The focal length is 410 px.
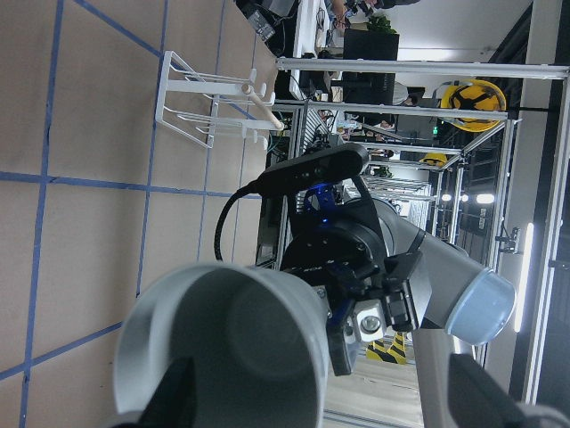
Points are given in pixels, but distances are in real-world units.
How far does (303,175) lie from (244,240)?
0.972m

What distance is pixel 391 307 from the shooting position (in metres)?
0.196

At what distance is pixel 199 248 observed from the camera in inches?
38.63

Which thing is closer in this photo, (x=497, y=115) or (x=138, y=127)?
(x=138, y=127)

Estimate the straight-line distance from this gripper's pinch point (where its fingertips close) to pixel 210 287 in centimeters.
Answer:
5.8

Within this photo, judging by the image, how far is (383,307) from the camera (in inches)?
7.81

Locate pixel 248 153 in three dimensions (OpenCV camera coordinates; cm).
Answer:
(-12.0, -17.8, 123.2)

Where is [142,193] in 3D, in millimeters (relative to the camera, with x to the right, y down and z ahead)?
(-260, -34, 730)

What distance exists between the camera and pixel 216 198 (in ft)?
3.439

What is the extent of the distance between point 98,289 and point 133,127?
266mm

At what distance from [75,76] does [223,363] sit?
0.504m

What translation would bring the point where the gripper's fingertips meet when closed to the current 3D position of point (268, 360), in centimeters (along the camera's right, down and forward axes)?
(-2.2, 1.4, 4.3)

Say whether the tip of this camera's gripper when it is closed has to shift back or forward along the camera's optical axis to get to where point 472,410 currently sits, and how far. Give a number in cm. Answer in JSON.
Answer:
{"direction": "back", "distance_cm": 3.4}

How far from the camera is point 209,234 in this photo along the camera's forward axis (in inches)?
40.53

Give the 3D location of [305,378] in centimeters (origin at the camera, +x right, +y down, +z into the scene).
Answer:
(0.8, 7.8, 19.4)

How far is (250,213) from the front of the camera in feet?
4.162

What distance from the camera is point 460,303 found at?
1.204 feet

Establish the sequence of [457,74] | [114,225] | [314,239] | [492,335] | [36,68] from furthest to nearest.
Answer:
[457,74], [114,225], [36,68], [492,335], [314,239]

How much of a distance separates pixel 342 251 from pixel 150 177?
1.843 feet

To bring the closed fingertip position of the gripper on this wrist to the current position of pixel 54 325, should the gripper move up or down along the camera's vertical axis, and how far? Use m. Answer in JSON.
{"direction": "down", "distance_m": 0.095}

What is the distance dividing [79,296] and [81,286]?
0.047 ft

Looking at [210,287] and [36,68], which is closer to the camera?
[210,287]

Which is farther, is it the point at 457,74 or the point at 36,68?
the point at 457,74

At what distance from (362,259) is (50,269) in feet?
1.506

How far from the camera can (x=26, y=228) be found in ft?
1.639

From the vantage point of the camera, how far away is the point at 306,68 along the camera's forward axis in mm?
1321

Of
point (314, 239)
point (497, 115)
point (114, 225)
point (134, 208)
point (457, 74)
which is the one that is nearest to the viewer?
point (314, 239)
